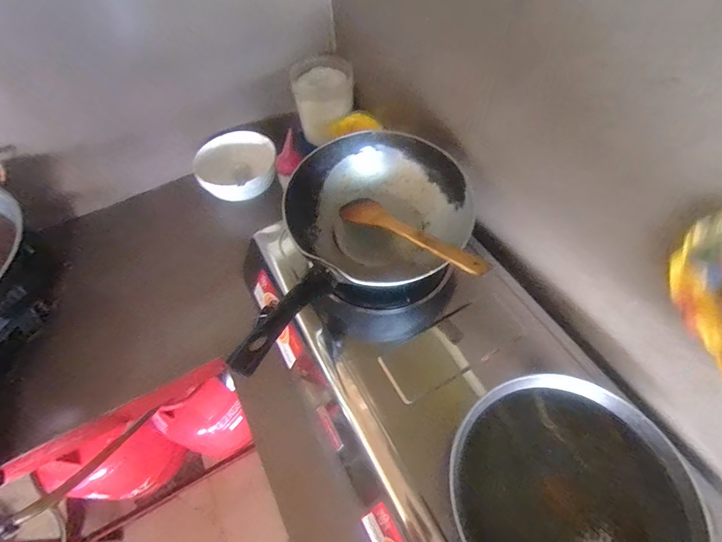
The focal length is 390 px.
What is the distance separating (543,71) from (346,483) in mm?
615

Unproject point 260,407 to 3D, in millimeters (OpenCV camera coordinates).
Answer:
(-161, 219, 618)

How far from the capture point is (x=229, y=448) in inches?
46.77

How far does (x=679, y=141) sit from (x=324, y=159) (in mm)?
467

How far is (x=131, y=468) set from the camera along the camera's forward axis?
112.7 cm

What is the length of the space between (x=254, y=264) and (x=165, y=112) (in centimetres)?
50.5

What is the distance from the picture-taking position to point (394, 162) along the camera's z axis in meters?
0.669

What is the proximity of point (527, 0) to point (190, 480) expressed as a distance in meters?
1.679

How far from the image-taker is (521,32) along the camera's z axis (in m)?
0.450

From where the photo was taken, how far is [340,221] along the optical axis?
0.667 meters

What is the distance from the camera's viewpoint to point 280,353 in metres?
0.616

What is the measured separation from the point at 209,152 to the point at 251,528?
4.063ft

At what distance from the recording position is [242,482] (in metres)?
1.413

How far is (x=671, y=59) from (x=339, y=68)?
28.97 inches

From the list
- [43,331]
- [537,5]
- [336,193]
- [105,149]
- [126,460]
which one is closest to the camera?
[537,5]

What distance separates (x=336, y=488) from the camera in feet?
1.914

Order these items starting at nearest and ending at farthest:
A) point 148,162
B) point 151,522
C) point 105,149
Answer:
point 105,149
point 148,162
point 151,522

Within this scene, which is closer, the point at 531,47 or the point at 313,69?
the point at 531,47

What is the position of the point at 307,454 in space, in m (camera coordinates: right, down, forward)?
(-0.084, 0.288, 0.607)

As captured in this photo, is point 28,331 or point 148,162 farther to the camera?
point 148,162

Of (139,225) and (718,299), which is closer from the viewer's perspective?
(718,299)

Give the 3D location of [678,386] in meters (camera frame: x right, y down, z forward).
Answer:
(0.368, 0.134, 0.448)

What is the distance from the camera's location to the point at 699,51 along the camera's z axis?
303mm
